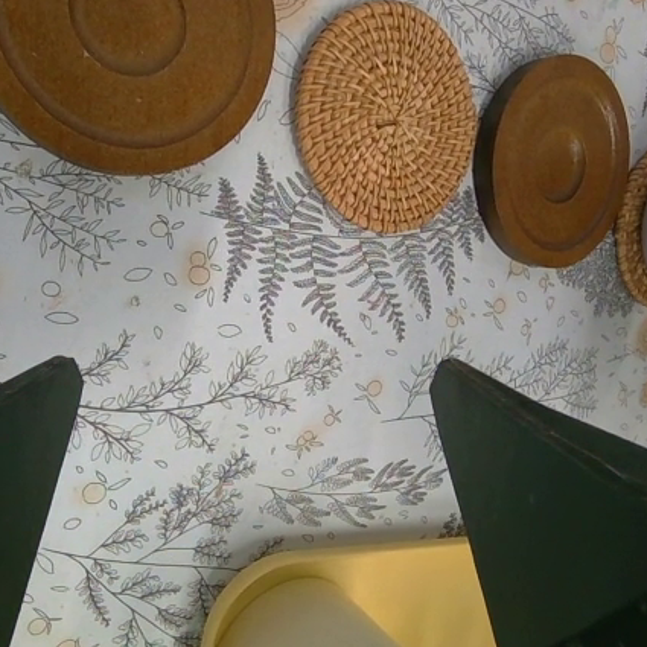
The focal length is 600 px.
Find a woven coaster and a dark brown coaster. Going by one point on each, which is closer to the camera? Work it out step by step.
Woven coaster: at (646, 288), depth ~ 36.5 cm
Dark brown coaster: at (554, 136), depth ~ 30.6 cm
Compare the depths: 30.6 < 36.5
Answer: dark brown coaster
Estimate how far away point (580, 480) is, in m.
0.082
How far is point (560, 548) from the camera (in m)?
0.087
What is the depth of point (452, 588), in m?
0.326
